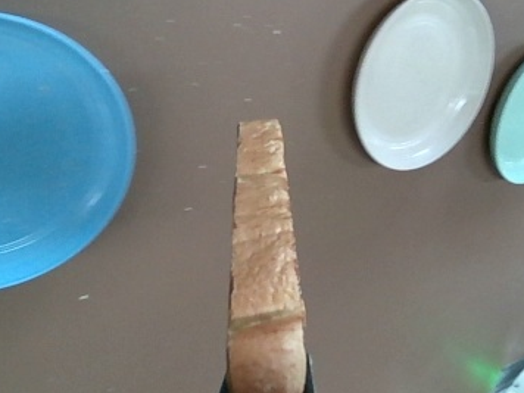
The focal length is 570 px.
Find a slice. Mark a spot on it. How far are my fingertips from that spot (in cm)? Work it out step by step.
Where the fingertips would meet: at (271, 385), depth ~ 16.4 cm
Slice: at (267, 309), depth ~ 13.4 cm
Forward = object depth - fingertip depth = 13.4 - 16.4 = -3.0 cm
Right of the fingertips ~ 0.1 cm
Down from the fingertips ~ -2.9 cm
Distance = sqrt(forward**2 + right**2 + down**2) = sqrt((-3.0)**2 + 0.1**2 + (-2.9)**2) = 4.2 cm
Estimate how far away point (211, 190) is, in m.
0.524
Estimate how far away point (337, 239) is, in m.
0.654
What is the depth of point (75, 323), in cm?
49.3
